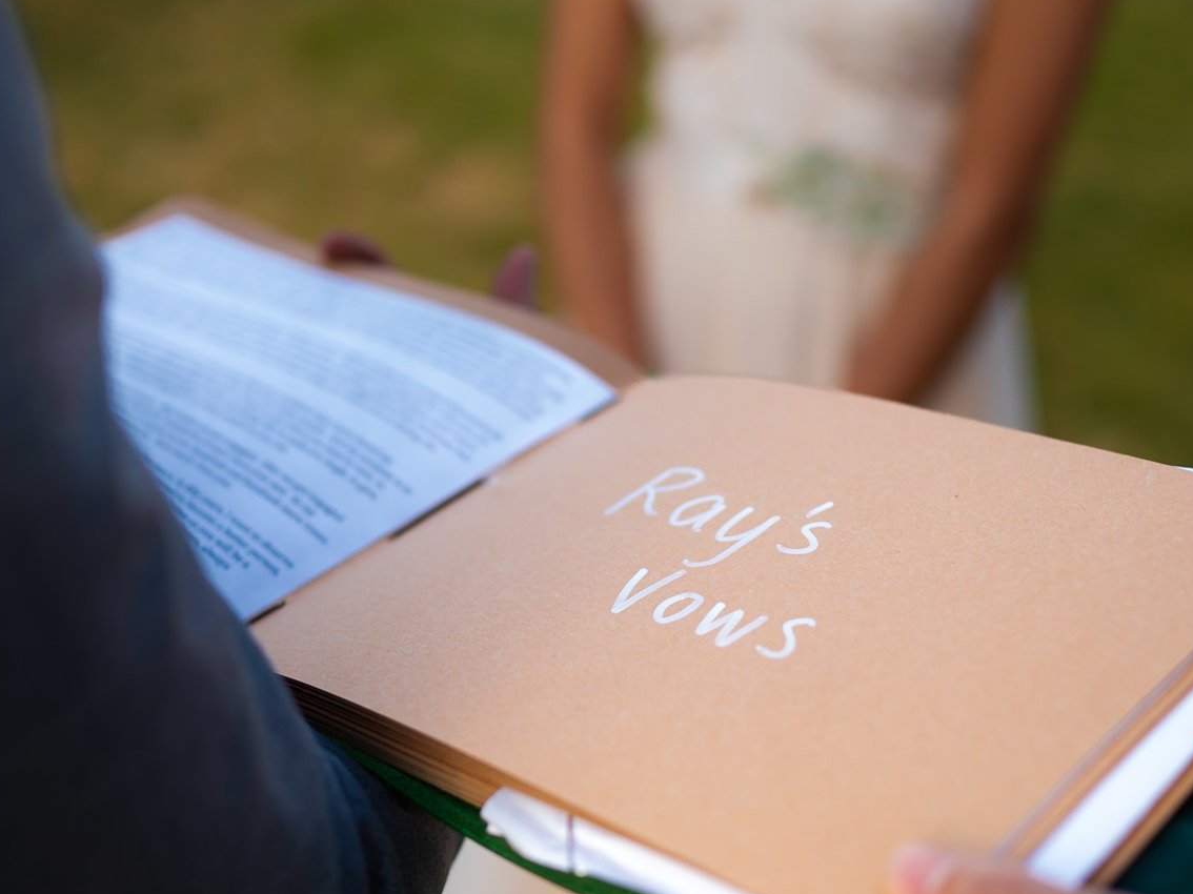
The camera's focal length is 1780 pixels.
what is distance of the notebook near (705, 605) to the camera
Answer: Approx. 391mm
